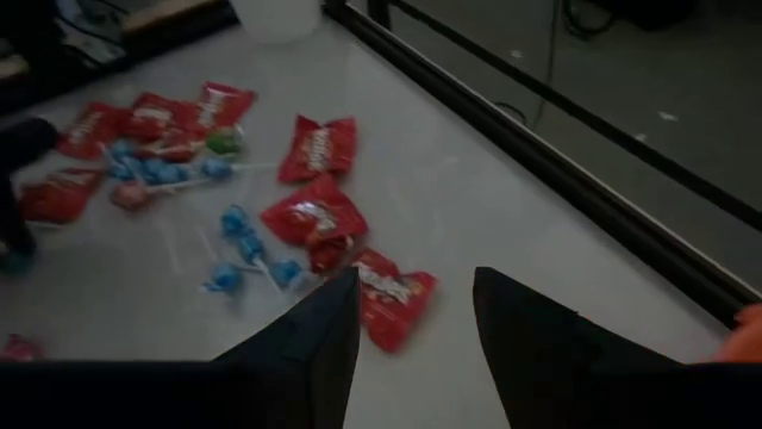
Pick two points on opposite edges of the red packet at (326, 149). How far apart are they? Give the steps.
Actual size ≈ 6.5 cm
Endpoints: (290, 148), (355, 151)
Size in the image = √((355 − 290)² + (151 − 148)²) = 65 px
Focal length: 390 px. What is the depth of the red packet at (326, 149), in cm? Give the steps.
Depth = focal length × actual size / size in the image = 390 × 6.5 / 65 = 39.0 cm
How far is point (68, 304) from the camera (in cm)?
32.3
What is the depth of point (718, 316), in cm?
25.8
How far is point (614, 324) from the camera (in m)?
0.27
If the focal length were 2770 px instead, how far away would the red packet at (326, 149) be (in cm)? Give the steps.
Depth = focal length × actual size / size in the image = 2770 × 6.5 / 65 = 277.0 cm
